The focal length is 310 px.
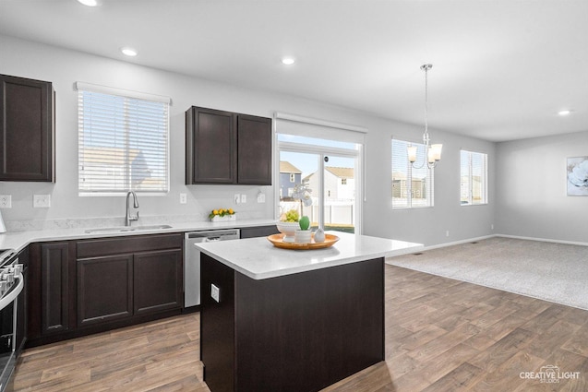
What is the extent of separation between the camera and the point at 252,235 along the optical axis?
3641 millimetres

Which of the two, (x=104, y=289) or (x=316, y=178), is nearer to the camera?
(x=104, y=289)

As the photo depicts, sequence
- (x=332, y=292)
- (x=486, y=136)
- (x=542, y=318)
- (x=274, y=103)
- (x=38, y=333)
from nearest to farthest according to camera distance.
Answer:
(x=332, y=292)
(x=38, y=333)
(x=542, y=318)
(x=274, y=103)
(x=486, y=136)

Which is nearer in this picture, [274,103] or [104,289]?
[104,289]

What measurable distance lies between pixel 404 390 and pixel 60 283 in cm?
278

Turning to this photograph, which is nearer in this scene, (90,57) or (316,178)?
(90,57)

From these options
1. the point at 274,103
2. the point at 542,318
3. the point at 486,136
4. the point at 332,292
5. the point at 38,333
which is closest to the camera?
the point at 332,292

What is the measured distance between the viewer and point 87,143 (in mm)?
3243

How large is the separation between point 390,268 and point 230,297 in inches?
155

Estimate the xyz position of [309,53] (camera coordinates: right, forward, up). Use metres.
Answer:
(0.16, 3.23, 1.47)

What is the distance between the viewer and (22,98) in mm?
2652

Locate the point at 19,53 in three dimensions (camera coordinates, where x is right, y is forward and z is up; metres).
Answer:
(-2.56, 2.94, 1.33)

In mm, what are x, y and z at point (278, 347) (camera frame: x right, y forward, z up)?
(-92, 1845, -888)

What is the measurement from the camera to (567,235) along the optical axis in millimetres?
7432

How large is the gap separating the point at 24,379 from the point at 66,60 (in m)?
2.81

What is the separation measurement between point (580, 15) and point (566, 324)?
273 centimetres

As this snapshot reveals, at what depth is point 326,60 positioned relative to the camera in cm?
340

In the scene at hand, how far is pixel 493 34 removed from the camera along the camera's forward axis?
282cm

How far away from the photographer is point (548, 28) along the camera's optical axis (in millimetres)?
2708

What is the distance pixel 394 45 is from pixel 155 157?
9.24 ft

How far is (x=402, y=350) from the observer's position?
2.53 meters

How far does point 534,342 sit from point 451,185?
5.10m

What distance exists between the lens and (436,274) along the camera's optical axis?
4786 mm
